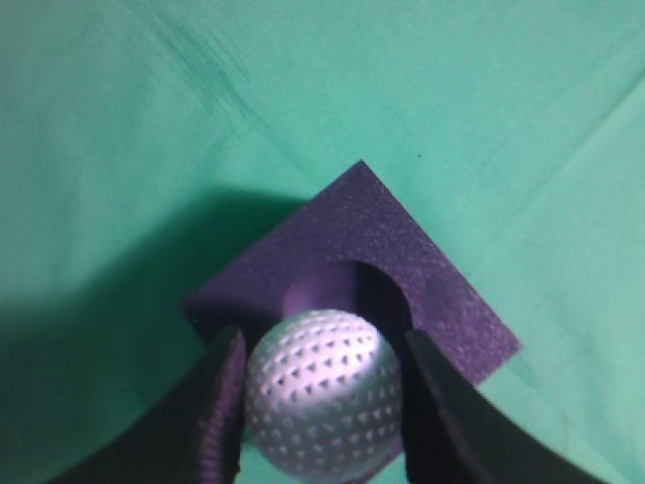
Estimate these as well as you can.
[request] depth of the point at (279, 28)
Use centimetres.
[reply] ~26.6 cm
[request] From this vantage point, how far off is the point at (507, 231) (centimetres)?
[reply] ~24.1 cm
[request] camera to the point at (301, 180) distance pls
Use centimetres.
[reply] ~24.7 cm
[request] Give the depth of the point at (96, 82) relative to the camera. Use centimetres.
[reply] ~26.6 cm
[request] depth of the point at (315, 163)
Use centimetres.
[reply] ~24.9 cm
[request] Need depth of the point at (554, 54) from the camera. Use centimetres.
[reply] ~25.5 cm
